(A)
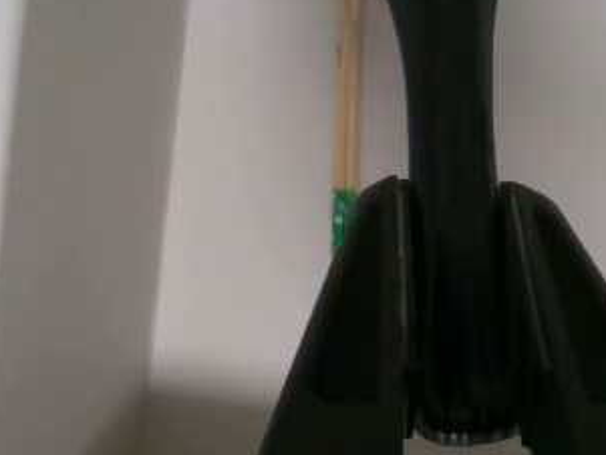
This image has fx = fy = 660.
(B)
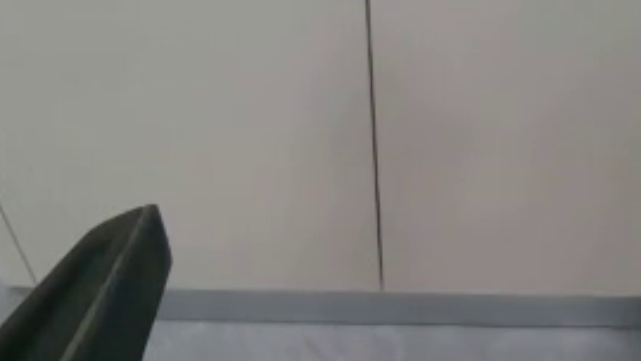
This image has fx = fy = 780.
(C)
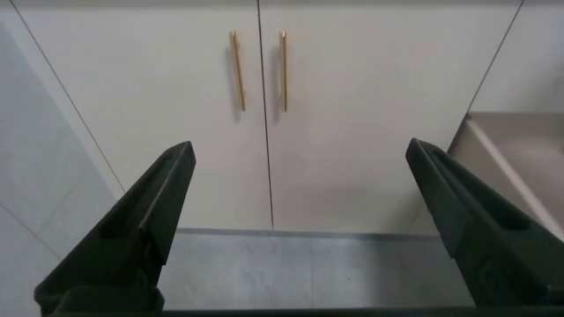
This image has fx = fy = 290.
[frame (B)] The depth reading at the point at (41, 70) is 0.70 metres.
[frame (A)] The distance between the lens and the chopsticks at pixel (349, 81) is 0.36 metres.
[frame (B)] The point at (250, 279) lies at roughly 0.83 metres from the camera.
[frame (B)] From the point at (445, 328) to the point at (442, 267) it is 0.15 metres.
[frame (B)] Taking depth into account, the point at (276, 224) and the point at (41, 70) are 0.25 metres apart.
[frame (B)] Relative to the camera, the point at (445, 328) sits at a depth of 0.92 metres.
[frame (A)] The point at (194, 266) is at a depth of 0.39 metres.
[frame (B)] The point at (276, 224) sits 0.78 metres from the camera.
